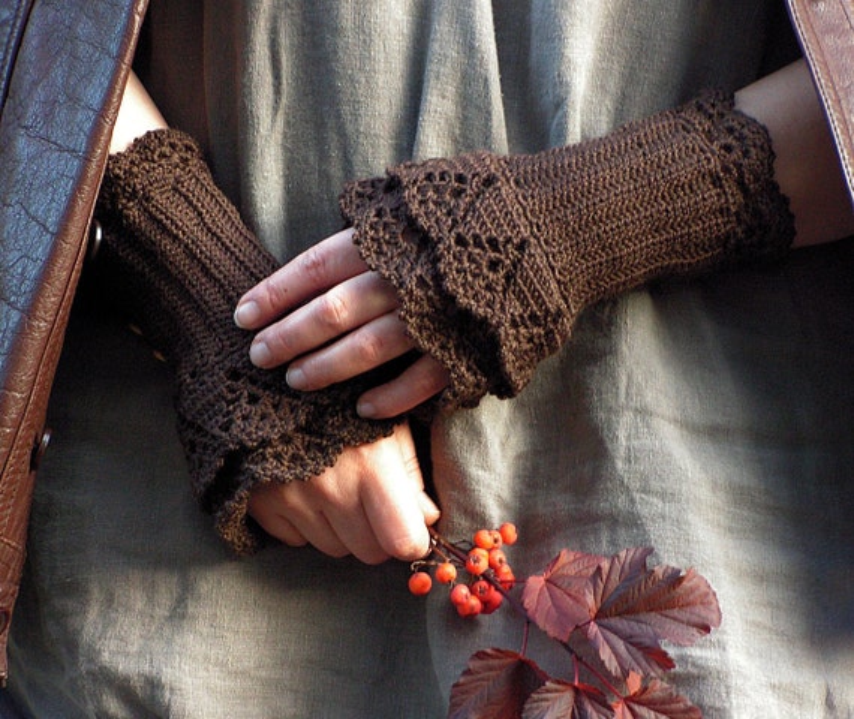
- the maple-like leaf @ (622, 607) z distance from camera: 68.4 cm
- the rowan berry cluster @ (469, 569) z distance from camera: 72.7 cm
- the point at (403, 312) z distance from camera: 70.2 cm
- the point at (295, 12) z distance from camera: 77.3 cm
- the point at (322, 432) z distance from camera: 73.3 cm
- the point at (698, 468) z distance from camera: 74.2 cm
